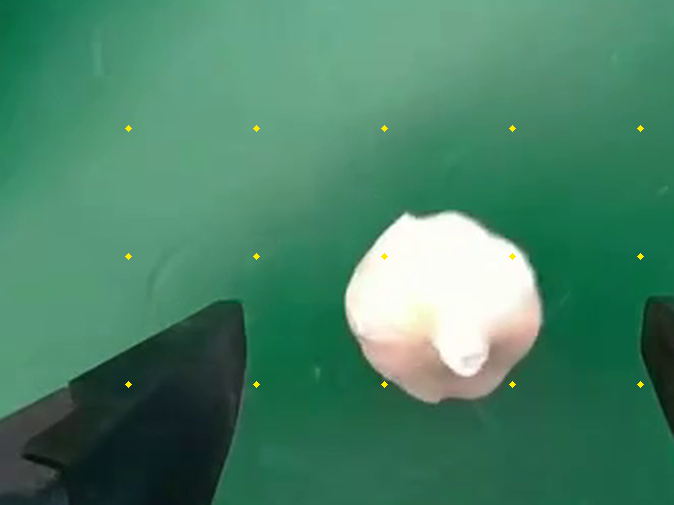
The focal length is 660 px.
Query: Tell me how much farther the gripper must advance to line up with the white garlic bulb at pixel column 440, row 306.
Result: about 0.012m
